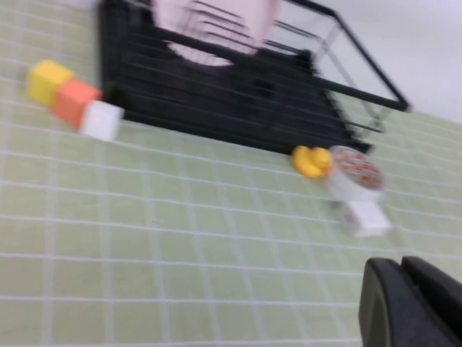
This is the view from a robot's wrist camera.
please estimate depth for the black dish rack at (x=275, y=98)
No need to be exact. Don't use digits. twenty-nine inches
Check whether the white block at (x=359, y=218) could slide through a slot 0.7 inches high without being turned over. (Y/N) N
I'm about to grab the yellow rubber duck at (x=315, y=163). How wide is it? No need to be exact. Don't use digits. two inches
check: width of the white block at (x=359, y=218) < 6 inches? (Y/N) Y
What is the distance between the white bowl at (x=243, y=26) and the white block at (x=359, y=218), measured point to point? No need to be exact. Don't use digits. fourteen inches
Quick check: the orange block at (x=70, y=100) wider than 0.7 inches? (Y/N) Y
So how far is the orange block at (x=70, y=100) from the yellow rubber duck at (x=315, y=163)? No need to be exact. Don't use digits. thirteen inches
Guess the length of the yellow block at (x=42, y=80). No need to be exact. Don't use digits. two inches
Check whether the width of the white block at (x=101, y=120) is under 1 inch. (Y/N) N
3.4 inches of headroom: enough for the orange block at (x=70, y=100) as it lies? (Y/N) Y
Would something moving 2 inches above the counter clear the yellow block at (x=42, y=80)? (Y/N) Y
